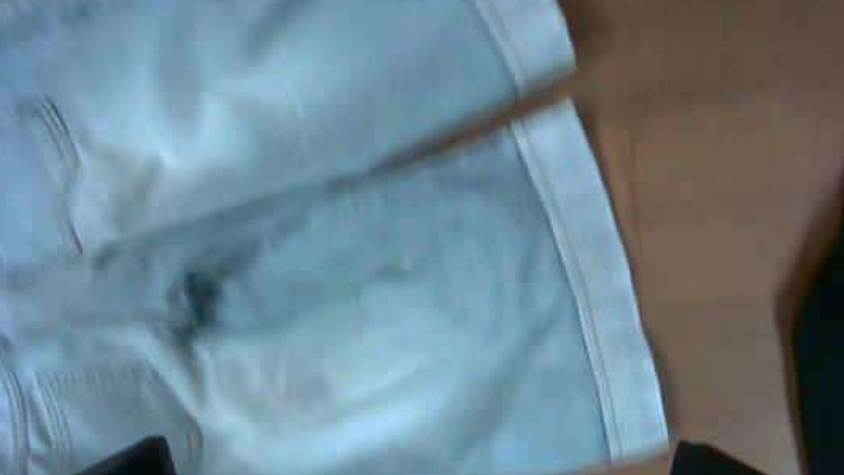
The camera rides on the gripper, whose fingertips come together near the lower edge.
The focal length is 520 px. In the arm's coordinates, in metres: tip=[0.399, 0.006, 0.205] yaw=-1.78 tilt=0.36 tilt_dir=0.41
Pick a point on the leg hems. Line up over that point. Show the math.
Leg hems: at (598, 293)
Going straight down, the gripper lands at: (515, 286)
Error right in the image: about 0.047 m
Error up in the image: about -0.002 m
Image right, in the arm's axes = (cos(yaw), sin(yaw)) = (cos(-1.78), sin(-1.78)) = (-0.208, -0.978)
Image up, in the arm's axes = (-sin(yaw), cos(yaw)) = (0.978, -0.208)
Move = error right * image right + error up * image up = 0.047 * (-0.208, -0.978) + (-0.002) * (0.978, -0.208) = (-0.012, -0.046) m
Goal = tip + move = (0.399, 0.006) + (-0.012, -0.046) = (0.387, -0.040) m
Length of the move = sqrt((-0.012)^2 + (-0.046)^2) = 0.048 m
Lined up to begin with (within 0.02 m)? 0.048 >= 0.02, so no
